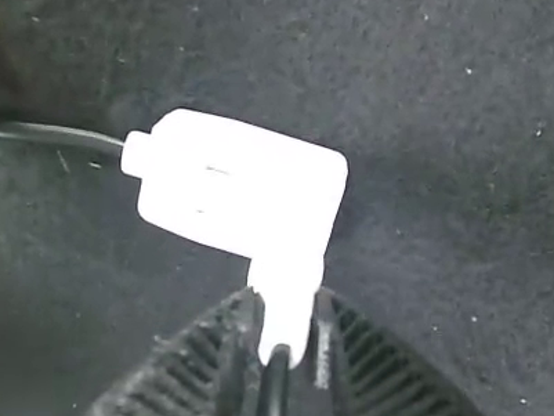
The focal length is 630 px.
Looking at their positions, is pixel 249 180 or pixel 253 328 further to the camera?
pixel 249 180

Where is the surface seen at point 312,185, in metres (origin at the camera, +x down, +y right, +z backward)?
(-0.005, 0.008, -0.148)

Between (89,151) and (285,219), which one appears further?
(89,151)

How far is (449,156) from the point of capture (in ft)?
0.53

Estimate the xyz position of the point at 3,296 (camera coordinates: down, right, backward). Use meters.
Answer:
(0.027, -0.083, -0.197)

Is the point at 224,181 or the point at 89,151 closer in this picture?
the point at 224,181

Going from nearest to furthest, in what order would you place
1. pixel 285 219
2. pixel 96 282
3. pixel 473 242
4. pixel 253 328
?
pixel 253 328 < pixel 285 219 < pixel 473 242 < pixel 96 282

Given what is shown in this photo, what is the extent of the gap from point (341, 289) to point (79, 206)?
78mm

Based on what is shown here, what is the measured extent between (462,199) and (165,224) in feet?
0.26

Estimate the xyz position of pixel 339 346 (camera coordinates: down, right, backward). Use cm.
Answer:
(2.5, 1.1, -11.3)

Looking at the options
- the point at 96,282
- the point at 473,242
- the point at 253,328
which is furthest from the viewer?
the point at 96,282

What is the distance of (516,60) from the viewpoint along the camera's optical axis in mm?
151

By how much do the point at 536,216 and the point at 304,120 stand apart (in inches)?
2.66

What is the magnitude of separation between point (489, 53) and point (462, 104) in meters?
0.01

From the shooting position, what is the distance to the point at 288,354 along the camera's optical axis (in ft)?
0.41

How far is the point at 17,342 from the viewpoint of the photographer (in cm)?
20.3

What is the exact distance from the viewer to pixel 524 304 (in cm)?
17.5

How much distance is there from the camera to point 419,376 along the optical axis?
0.10m

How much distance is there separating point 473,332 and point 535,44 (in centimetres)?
8.2

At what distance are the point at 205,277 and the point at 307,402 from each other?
5.3 cm

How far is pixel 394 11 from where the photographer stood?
0.15 meters

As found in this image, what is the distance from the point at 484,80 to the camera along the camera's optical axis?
154 mm

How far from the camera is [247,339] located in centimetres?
12.0
